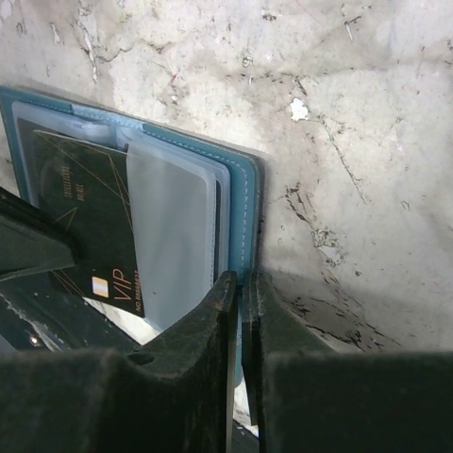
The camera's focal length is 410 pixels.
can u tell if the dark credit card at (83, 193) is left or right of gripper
Left.
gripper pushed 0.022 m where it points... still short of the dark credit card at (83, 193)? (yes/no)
Yes.
